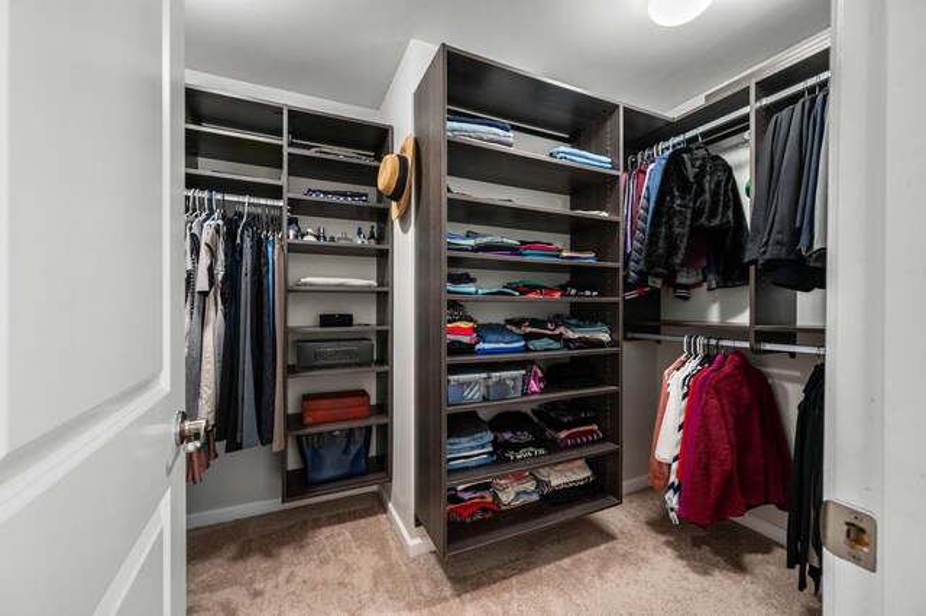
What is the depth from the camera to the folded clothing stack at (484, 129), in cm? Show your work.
Edges: (446, 122), (513, 136)
Physical span across the line of sight ≈ 32.9 cm
Span in pixels = √((513 − 446)² + (136 − 122)²) = 68 px
Focal length ≈ 360 px
Distance = focal length × physical span ÷ span in pixels = 360 × 32.9 ÷ 68 = 174.2 cm
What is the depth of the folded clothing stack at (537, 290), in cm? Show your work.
Edges: (504, 287), (564, 292)
Physical span across the line of sight ≈ 32.7 cm
Span in pixels = √((564 − 504)² + (292 − 287)²) = 60 px
Distance = focal length × physical span ÷ span in pixels = 360 × 32.7 ÷ 60 = 196.2 cm
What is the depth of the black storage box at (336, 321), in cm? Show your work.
Edges: (318, 320), (353, 320)
Physical span across the line of sight ≈ 21.2 cm
Span in pixels = 353 − 318 = 35 px
Distance = focal length × physical span ÷ span in pixels = 360 × 21.2 ÷ 35 = 218.1 cm
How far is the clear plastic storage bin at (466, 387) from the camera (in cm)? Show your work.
Edges: (446, 388), (486, 388)
Physical span across the line of sight ≈ 19.2 cm
Span in pixels = 486 − 446 = 40 px
Distance = focal length × physical span ÷ span in pixels = 360 × 19.2 ÷ 40 = 172.8 cm
